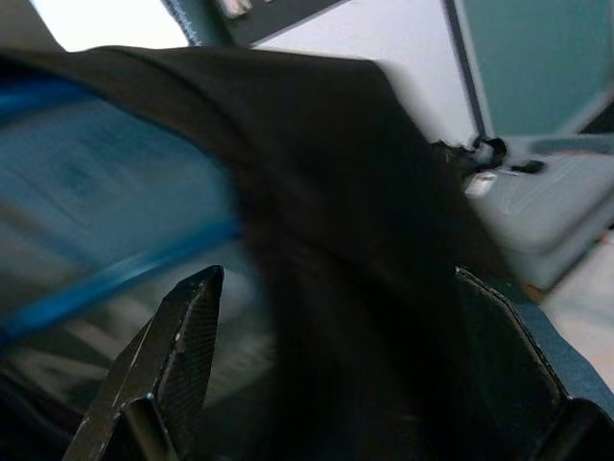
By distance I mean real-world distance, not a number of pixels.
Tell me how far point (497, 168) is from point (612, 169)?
0.834 feet

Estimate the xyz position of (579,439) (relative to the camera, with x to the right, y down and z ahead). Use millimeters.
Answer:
(49, 39, 70)

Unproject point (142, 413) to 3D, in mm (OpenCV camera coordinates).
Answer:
(-29, 33, 67)

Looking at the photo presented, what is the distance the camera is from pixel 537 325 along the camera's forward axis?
0.262ft

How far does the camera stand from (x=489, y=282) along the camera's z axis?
9.4 cm

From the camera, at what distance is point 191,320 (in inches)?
3.32

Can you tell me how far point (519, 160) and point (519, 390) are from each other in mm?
1148

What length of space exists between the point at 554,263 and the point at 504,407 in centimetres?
101.2

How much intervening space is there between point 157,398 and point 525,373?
0.229 ft

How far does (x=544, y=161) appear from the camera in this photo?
1016 mm

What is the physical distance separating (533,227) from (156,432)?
0.983 metres

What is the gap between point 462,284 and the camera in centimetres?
10.4

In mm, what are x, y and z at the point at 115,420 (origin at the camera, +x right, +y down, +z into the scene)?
(-32, 33, 64)

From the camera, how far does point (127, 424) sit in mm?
66

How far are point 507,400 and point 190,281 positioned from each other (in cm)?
7.7

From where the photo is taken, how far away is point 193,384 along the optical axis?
0.082 metres

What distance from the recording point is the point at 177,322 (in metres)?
0.082

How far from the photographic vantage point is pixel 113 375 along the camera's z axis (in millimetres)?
72
